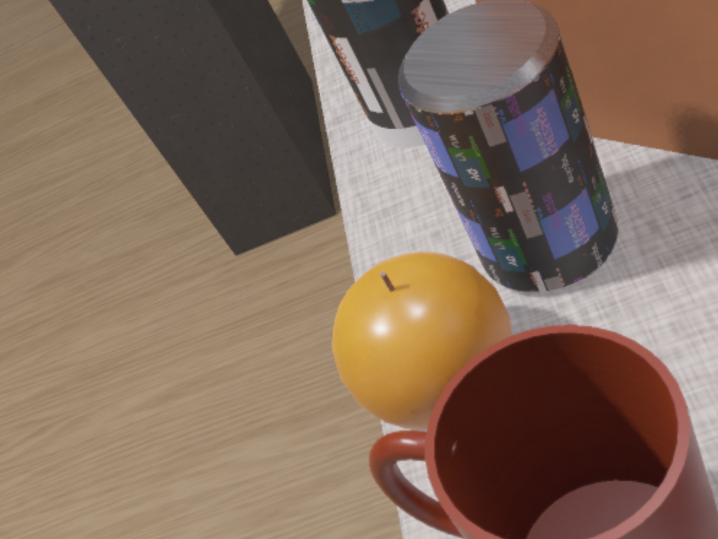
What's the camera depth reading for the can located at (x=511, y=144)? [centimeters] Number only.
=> 38
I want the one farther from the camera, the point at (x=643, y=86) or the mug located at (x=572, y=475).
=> point at (x=643, y=86)
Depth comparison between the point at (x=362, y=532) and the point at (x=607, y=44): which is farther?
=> point at (x=362, y=532)
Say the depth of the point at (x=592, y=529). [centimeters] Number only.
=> 36
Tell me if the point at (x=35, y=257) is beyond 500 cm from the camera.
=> No
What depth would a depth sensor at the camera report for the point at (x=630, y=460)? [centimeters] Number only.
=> 36
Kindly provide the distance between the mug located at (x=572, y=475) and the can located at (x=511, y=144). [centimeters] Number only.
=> 13
